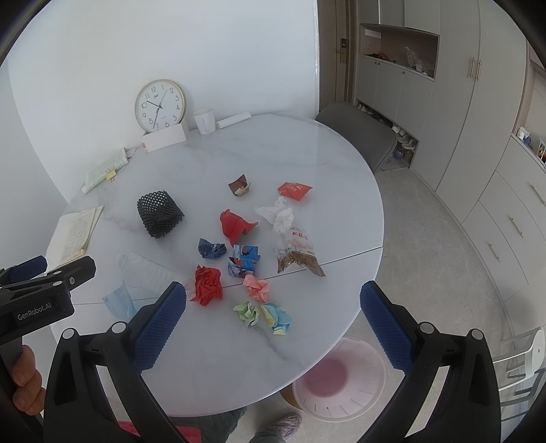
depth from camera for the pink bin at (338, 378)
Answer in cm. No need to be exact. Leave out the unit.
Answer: 55
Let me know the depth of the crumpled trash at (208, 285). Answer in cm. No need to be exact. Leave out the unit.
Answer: 34
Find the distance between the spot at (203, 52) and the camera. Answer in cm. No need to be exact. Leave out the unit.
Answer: 61
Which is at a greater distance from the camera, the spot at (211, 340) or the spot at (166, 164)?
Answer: spot at (166, 164)
